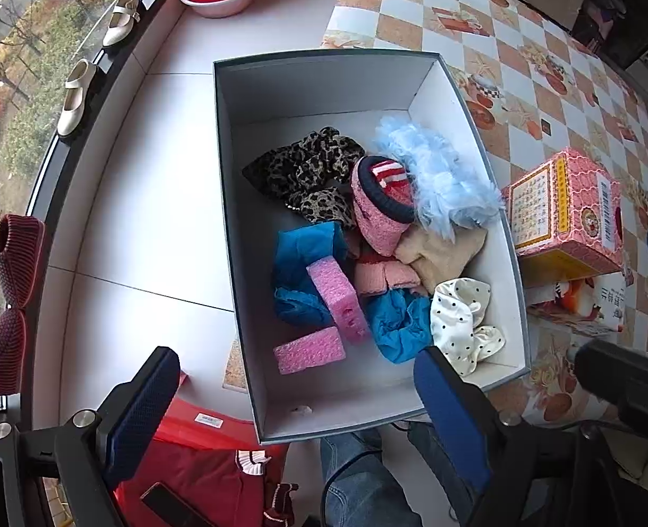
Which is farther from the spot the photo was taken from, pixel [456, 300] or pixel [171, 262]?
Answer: Pixel [171, 262].
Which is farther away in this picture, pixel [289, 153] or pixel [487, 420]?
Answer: Pixel [289, 153].
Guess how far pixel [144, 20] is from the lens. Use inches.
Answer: 29.5 inches.
